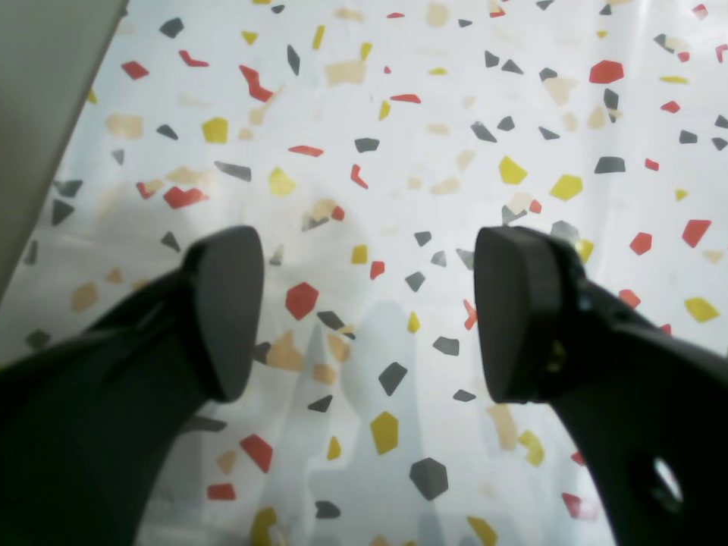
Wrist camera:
> So is the surface at (287, 142) further from the camera than 9 centimetres, would you say? Answer yes or no.
Yes.
> So is the surface at (4, 178) further from the camera than 10 centimetres, would you say? Answer yes or no.
Yes.
> So is the surface at (676, 222) further from the camera than 40 centimetres, would you say? Answer yes or no.
No.
> So is the surface at (157, 227) further from the camera than 20 centimetres, would you say? Answer yes or no.
No.
> So is the surface at (277, 42) further from the camera than 10 centimetres, would you say? Answer yes or no.
Yes.
